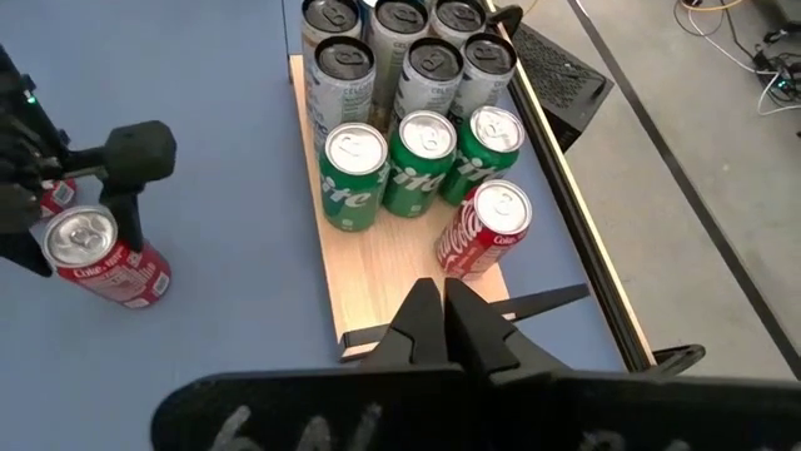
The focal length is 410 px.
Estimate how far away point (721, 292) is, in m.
1.526
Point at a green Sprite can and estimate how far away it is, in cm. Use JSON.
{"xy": [423, 137], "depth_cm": 38.2}
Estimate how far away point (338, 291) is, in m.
0.424
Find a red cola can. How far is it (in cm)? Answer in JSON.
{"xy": [123, 274], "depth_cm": 35.3}
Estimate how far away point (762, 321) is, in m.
1.497
